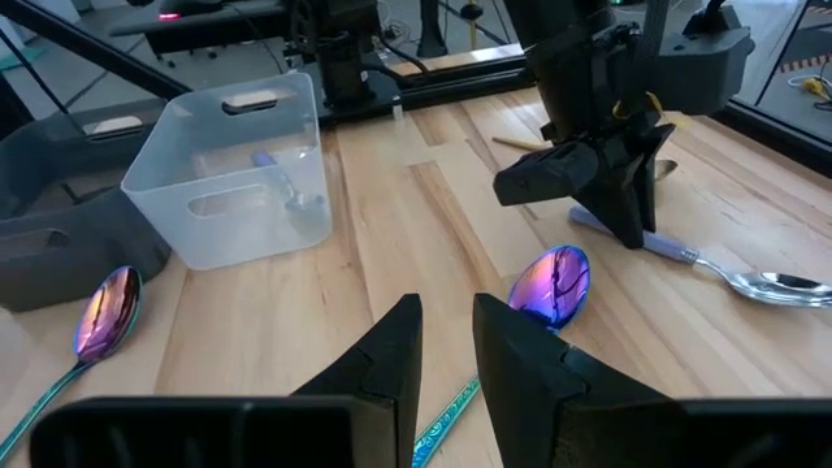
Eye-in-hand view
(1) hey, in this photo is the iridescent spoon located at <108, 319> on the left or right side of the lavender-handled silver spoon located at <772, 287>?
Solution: left
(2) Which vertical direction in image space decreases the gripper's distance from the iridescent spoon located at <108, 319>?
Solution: down
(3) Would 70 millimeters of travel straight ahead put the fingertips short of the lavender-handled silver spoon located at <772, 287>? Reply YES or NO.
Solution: YES
